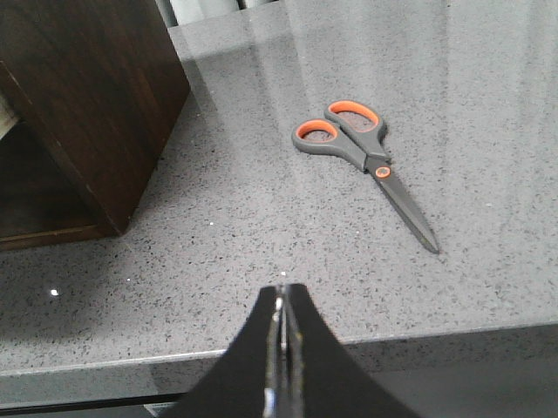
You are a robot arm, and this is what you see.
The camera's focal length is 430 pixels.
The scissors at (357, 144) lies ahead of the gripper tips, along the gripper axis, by 258 mm.
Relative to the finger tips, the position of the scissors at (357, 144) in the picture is higher.
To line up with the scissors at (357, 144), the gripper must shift right.
